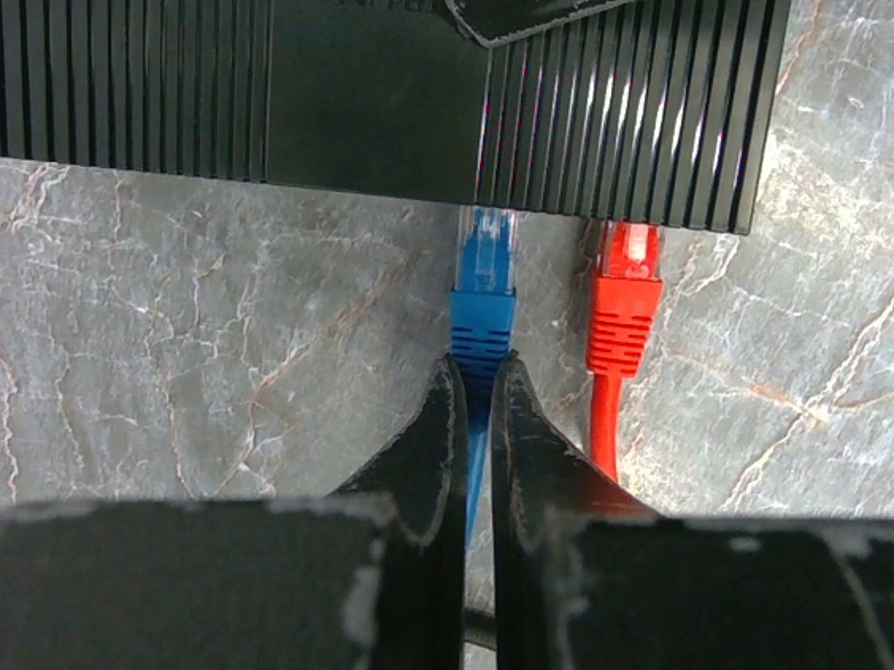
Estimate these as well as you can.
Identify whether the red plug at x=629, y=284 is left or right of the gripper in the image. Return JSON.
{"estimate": "right"}
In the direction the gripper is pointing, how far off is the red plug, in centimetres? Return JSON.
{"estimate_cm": 0.8}
